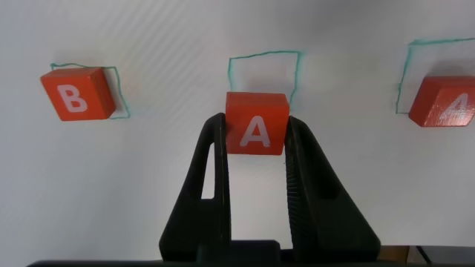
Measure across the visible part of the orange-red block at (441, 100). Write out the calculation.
Physical size ≈ 3.1 cm
Opposite edges: (441, 76), (441, 126)
Size in the image = 126 - 76 = 50 px
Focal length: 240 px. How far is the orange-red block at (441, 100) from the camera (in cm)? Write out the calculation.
Distance = focal length × physical size / size in the image = 240 × 3.1 / 50 = 14.9 cm
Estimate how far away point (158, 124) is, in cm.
16.8
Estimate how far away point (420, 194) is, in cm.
20.9
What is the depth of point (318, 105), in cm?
16.1
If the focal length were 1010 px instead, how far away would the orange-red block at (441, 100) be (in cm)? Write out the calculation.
Distance = focal length × physical size / size in the image = 1010 × 3.1 / 50 = 62.6 cm
